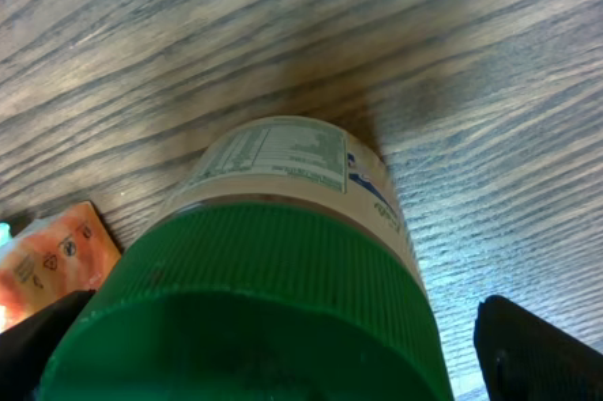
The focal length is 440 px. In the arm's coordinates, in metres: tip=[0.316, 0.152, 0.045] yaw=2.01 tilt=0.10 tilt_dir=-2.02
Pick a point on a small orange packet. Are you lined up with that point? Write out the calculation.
Small orange packet: at (57, 258)
Where the gripper would land: (302, 206)
Offset right in the picture ≈ -0.072 m
Offset up in the picture ≈ -0.009 m
Picture right, in the arm's axes = (cos(yaw), sin(yaw)) = (cos(2.01), sin(2.01)) = (-0.425, 0.905)
Picture up, in the arm's axes = (-sin(yaw), cos(yaw)) = (-0.905, -0.425)
Move = offset right · picture right + offset up · picture up = -0.072 · (-0.425, 0.905) + (-0.009) · (-0.905, -0.425) = (0.039, -0.061) m
Goal = tip + move = (0.316, 0.152) + (0.039, -0.061) = (0.355, 0.091) m
Length of the move = √(0.039² + (-0.061)²) = 0.072 m
Lined up (within 0.02 m)? 0.072 ≥ 0.02, so no
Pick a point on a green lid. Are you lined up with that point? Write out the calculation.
Green lid: at (257, 305)
Where the gripper would land: (302, 206)
Offset right in the picture ≈ -0.003 m
Offset up in the picture ≈ 0.025 m (measured in the arm's xy plane; from this camera angle, the point appears below the landing spot)
Picture right, in the arm's axes = (cos(yaw), sin(yaw)) = (cos(2.01), sin(2.01)) = (-0.425, 0.905)
Picture up, in the arm's axes = (-sin(yaw), cos(yaw)) = (-0.905, -0.425)
Move = offset right · picture right + offset up · picture up = -0.003 · (-0.425, 0.905) + 0.025 · (-0.905, -0.425) = (-0.021, -0.013) m
Goal = tip + move = (0.316, 0.152) + (-0.021, -0.013) = (0.295, 0.139) m
Length of the move = √((-0.021)² + (-0.013)²) = 0.025 m
Lined up (within 0.02 m)? 0.025 ≥ 0.02, so no
